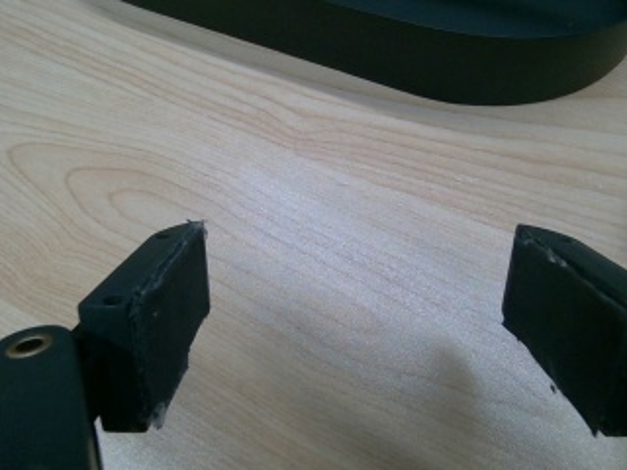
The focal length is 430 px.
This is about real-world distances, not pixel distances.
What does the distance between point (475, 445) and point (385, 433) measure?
2.2 centimetres

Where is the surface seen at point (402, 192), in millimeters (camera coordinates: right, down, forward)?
(31, -14, 145)

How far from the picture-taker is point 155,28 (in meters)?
0.200

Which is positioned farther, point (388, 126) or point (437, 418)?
point (388, 126)

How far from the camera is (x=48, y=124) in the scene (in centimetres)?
17.1

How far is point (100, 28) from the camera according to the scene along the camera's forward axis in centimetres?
20.2

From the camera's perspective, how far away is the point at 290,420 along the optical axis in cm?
11.0

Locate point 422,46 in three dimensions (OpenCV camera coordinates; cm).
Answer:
(3.9, -6.8, 15.1)

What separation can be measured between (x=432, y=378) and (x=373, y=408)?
0.70 inches

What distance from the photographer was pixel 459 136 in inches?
6.19

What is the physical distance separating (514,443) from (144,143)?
15.5 centimetres

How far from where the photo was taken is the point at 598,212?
0.138 metres

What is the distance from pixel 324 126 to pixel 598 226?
0.100m

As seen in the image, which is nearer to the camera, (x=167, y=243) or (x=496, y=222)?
(x=167, y=243)

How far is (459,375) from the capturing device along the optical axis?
0.374ft

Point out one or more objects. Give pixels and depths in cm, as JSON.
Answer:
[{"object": "tray wall", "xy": [453, 69], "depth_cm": 15.4}]

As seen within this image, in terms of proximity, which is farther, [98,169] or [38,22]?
[38,22]

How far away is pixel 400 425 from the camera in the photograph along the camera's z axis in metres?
0.108
